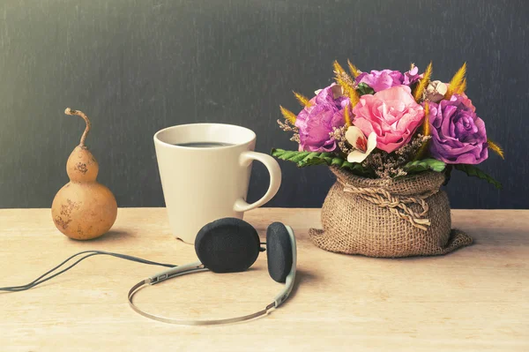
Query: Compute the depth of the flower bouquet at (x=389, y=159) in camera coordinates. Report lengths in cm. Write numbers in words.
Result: eighty-three centimetres
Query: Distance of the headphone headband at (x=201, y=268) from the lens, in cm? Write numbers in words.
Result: eighty-three centimetres
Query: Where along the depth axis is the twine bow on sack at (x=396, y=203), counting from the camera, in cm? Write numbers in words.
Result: eighty-three centimetres
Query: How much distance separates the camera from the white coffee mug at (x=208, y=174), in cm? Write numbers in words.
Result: eighty-six centimetres
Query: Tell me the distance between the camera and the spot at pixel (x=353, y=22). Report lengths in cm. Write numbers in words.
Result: one hundred four centimetres
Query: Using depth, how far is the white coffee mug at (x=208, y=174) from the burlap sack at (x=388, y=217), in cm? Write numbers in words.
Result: sixteen centimetres
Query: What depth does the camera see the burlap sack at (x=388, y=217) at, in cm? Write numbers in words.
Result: eighty-four centimetres
